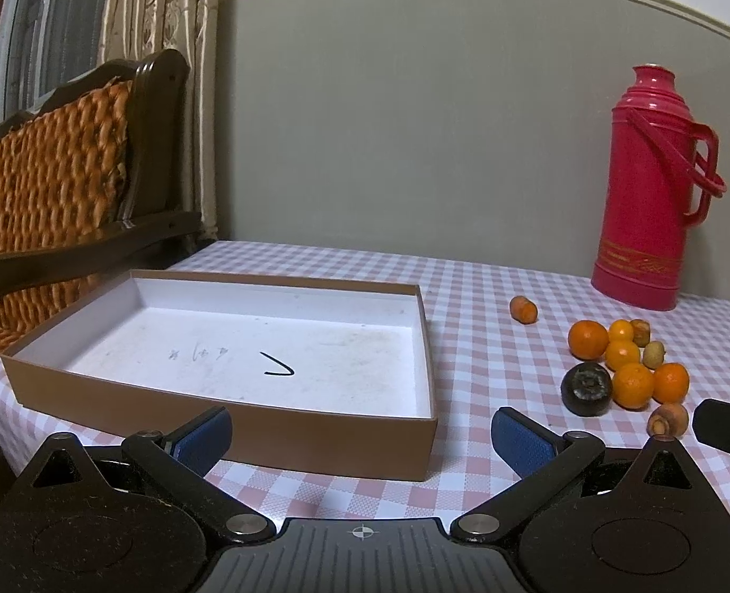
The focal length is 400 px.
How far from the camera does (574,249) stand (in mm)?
614

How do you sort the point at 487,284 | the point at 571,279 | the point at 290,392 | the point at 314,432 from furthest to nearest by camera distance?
the point at 571,279 → the point at 487,284 → the point at 290,392 → the point at 314,432

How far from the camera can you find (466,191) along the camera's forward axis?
0.64 m

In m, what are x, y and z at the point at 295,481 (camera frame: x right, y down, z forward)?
(-0.039, 0.103, 0.202)

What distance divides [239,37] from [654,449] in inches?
34.15

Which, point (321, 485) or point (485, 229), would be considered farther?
point (485, 229)

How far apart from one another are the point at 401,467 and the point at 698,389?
1.034 feet

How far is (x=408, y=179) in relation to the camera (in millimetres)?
661

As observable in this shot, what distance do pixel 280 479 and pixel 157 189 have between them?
63.5 cm

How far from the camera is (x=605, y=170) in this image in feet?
1.83

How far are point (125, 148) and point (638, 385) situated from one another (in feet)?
2.62

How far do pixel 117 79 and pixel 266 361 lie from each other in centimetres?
69.6

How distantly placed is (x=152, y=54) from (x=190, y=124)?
171 millimetres

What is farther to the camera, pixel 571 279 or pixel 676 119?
pixel 571 279

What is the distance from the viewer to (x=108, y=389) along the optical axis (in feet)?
0.67

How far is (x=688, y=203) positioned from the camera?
0.41 meters

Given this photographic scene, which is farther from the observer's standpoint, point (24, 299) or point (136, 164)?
point (24, 299)

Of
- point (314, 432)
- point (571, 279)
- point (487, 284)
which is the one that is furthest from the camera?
point (571, 279)

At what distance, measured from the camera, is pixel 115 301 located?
375 mm

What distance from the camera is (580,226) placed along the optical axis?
599 mm

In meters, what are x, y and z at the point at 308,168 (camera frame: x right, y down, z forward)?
(-0.103, -0.238, 0.702)

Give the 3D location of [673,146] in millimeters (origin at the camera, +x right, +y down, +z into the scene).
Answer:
(393, -197, 365)

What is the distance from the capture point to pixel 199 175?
705 mm
